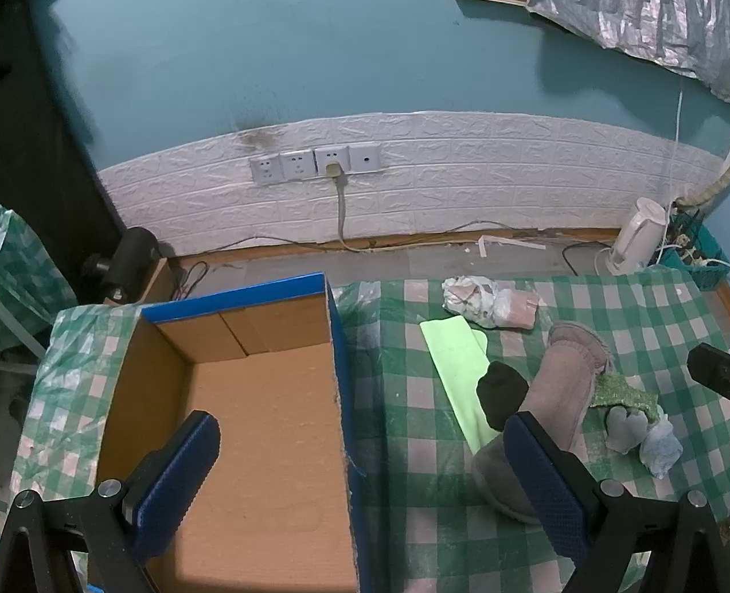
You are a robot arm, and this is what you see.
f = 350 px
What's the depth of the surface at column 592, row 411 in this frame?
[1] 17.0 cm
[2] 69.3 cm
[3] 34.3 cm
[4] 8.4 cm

3

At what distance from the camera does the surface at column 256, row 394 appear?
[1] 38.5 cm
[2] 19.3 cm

1

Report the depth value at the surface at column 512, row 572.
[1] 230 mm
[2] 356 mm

1

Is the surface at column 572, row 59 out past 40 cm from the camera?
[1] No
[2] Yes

2

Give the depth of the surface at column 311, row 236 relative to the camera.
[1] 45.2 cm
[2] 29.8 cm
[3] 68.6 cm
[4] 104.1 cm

4

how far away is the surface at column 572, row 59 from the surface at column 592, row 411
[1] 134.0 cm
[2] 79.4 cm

2

